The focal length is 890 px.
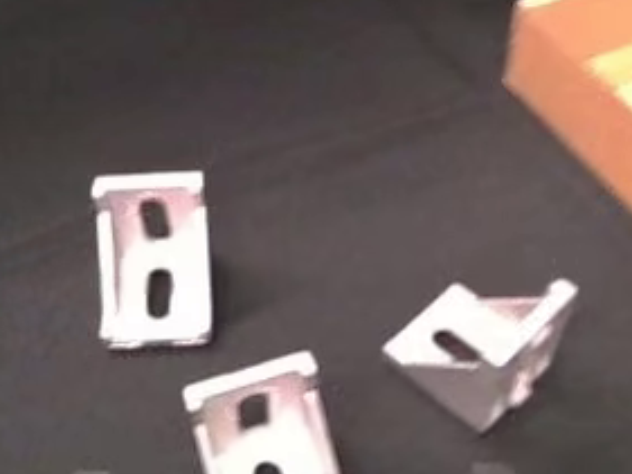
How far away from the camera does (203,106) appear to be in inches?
14.37

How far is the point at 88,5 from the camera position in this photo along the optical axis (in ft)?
1.340

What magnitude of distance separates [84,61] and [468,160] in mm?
172

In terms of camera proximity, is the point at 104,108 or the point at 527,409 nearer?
the point at 527,409

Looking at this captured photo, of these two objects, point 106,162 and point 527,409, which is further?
point 106,162

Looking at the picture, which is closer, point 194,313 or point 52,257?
point 194,313

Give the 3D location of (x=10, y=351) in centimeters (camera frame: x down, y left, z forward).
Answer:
(3.9, 10.3, 29.0)

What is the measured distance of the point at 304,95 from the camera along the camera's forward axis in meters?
0.369

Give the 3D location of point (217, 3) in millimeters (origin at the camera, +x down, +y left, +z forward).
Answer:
(-110, 47, 408)

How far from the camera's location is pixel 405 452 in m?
0.270

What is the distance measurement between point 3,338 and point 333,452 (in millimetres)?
117

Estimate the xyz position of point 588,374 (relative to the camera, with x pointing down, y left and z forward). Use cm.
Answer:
(4.2, -8.4, 28.8)

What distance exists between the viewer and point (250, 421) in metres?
0.259

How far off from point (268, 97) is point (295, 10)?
0.061 meters

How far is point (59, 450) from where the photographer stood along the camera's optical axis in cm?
26.9

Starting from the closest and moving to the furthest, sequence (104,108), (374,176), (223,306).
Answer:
(223,306) → (374,176) → (104,108)

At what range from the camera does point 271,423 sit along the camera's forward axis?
0.849ft

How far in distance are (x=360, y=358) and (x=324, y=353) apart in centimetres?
1.2

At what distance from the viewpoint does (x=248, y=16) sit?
15.83 inches

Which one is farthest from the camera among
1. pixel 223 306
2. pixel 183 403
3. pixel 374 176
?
pixel 374 176

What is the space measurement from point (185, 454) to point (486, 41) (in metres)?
0.226

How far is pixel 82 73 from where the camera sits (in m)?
0.378

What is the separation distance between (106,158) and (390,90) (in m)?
0.120
